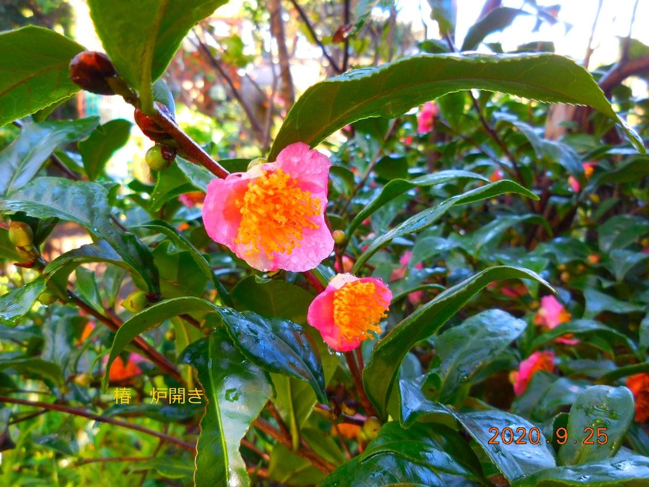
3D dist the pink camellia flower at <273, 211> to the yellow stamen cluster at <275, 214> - 0.2 centimeters
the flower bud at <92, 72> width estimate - 1.0 centimeters
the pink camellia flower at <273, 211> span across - 3.9 centimeters
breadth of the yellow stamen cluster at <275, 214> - 2.5 centimeters
